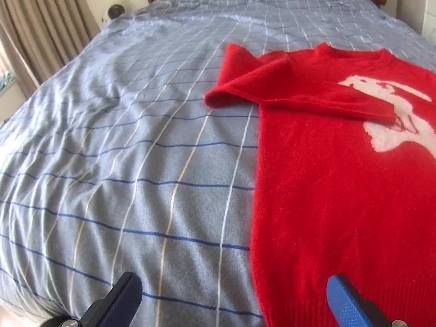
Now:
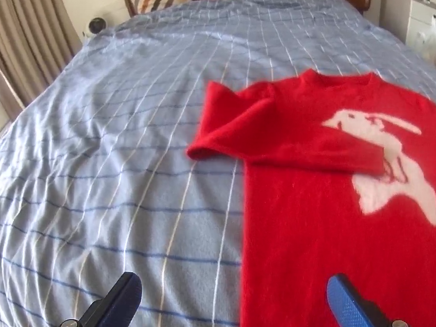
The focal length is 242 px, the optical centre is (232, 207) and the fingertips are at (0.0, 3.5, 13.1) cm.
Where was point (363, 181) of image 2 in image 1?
[374, 127]
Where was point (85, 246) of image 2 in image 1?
[97, 182]
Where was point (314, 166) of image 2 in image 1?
[327, 110]
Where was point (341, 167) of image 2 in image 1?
[353, 113]
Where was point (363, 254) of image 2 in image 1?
[376, 184]
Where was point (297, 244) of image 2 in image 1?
[310, 172]
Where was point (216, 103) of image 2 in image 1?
[234, 60]
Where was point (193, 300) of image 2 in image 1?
[201, 223]
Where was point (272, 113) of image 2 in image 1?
[287, 71]
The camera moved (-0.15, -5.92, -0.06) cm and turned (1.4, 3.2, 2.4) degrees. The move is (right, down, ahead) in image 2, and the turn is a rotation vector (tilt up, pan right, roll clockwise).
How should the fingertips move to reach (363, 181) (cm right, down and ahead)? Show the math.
In image 1: (374, 127)
Lens distortion: too large to triangulate
Depth ≈ 23.0 cm
Right of the camera ≈ 13.9 cm
Down from the camera ≈ -2.8 cm
Offset = (right, down, depth) - fingertips = (13.9, -2.8, 23.0) - (0.0, 3.5, 13.1) = (13.9, -6.3, 9.9) cm
Between the fingers? no
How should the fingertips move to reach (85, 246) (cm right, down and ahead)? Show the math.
In image 1: (97, 182)
Lens distortion: too large to triangulate
Depth ≈ 22.9 cm
Right of the camera ≈ -16.2 cm
Down from the camera ≈ 4.2 cm
Offset = (right, down, depth) - fingertips = (-16.2, 4.2, 22.9) - (0.0, 3.5, 13.1) = (-16.2, 0.7, 9.8) cm
Between the fingers? no
